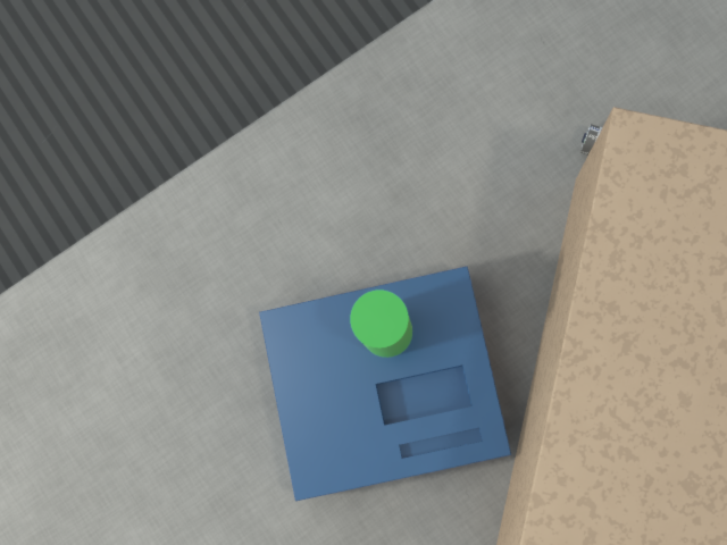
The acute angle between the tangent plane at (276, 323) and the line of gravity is 90°.
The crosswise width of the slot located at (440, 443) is 0.008m.
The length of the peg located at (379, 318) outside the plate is 0.064m.
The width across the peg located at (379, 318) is 0.029m.
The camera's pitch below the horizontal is 79°.
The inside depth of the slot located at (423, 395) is 0.012m.
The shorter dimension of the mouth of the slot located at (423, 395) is 0.024m.
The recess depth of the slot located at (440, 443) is 0.005m.
